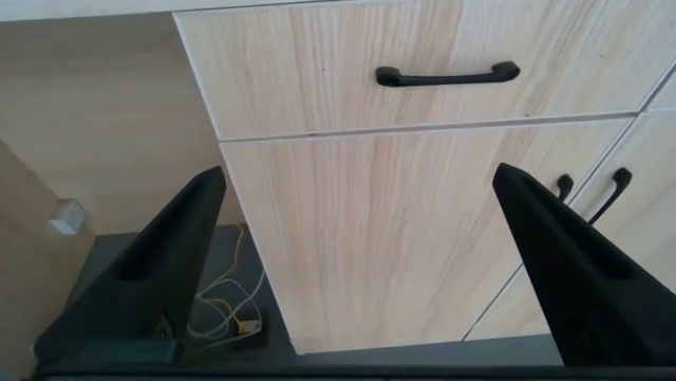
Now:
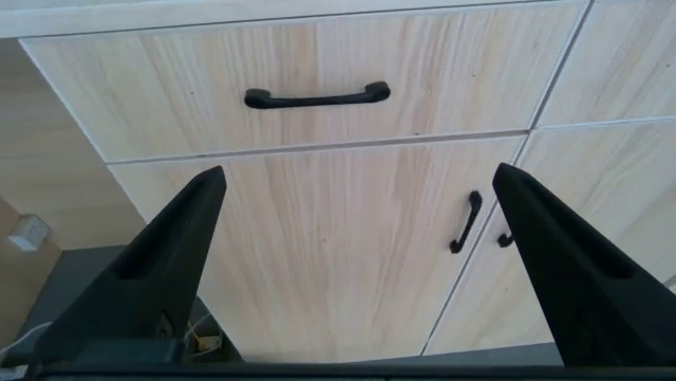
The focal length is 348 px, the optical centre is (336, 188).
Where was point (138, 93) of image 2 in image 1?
[272, 70]
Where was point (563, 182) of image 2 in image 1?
[655, 168]
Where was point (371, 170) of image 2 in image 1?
[470, 153]
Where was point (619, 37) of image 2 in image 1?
out of view
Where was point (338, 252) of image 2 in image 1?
[413, 236]
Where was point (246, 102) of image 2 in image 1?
[376, 79]
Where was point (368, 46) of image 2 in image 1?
[509, 22]
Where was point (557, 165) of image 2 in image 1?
[653, 150]
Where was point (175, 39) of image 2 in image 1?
[325, 13]
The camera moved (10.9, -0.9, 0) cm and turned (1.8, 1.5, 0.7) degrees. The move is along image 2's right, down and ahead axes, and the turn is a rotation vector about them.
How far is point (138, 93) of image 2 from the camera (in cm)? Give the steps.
Same point in image 1: (272, 70)
Lens distortion: small
Corrected for the turn = (272, 70) rotated by (-1.8, -1.5, -0.7) degrees = (262, 82)
Parallax in x = 262 − 138 = 124 px
Pixels from centre = 262 − 336 = -74 px
Depth = (focal length × move right − pixels from centre × move ahead) / parallax = (348 × 10.9 − (-74) × 0) / 124 = (3793.2 − 0) / 124 = 3793.2 / 124 = 30.6 cm
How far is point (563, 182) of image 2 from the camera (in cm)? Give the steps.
Same point in image 1: (655, 168)
Lens distortion: small
Corrected for the turn = (655, 168) rotated by (-1.8, -1.5, -0.7) degrees = (638, 176)
Parallax in x = 638 − 563 = 75 px
Pixels from centre = 638 − 336 = 302 px
Depth = (focal length × move right − pixels from centre × move ahead) / parallax = (348 × 10.9 − 302 × 0) / 75 = (3793.2 − 0) / 75 = 3793.2 / 75 = 50.6 cm
